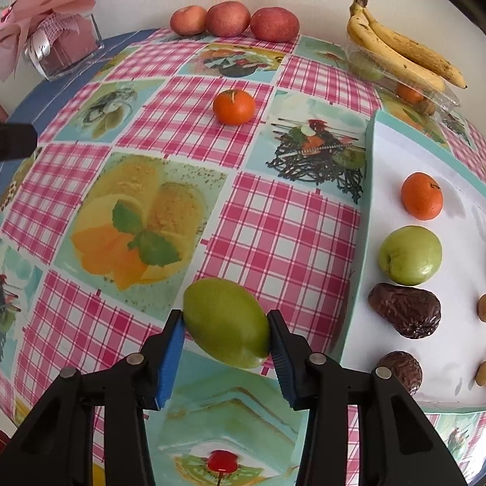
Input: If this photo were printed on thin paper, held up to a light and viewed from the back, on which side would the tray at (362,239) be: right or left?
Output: left
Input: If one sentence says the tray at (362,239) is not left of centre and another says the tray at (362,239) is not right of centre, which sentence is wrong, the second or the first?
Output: the second
